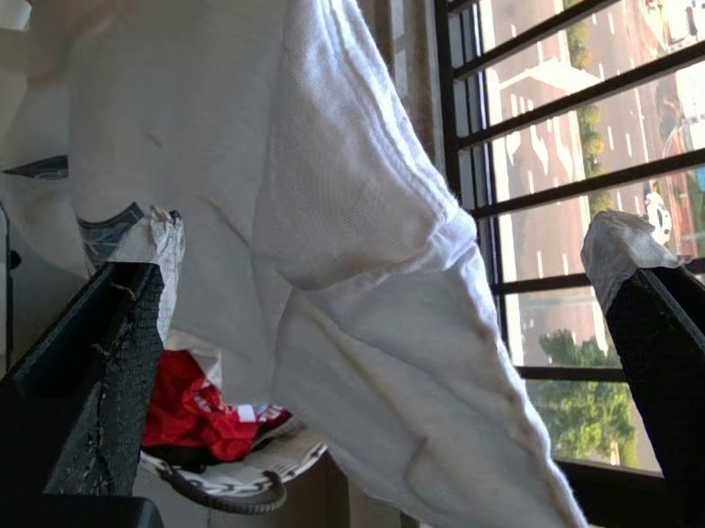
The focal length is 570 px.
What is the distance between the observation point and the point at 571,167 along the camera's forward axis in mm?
857

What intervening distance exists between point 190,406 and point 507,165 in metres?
0.646

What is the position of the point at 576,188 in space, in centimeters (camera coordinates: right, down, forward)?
(33.4, -11.4, 84.7)

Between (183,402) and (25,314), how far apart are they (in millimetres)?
221

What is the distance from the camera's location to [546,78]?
34.86 inches

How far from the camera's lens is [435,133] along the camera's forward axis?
979 millimetres

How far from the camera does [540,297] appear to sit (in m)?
0.900

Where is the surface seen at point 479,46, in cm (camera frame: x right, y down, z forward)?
(22.0, -37.5, 96.9)

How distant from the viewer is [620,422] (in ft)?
2.625

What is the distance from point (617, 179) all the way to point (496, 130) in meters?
0.217

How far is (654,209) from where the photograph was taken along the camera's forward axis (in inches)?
29.72

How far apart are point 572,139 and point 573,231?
139 mm

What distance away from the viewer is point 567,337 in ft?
2.847

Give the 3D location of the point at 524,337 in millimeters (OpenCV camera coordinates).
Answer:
(277, 118, 922)

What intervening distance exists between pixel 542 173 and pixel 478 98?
17.6 centimetres

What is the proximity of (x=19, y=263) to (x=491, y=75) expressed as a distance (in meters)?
0.765

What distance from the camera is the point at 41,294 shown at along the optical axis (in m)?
0.620

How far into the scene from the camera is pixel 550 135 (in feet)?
2.901
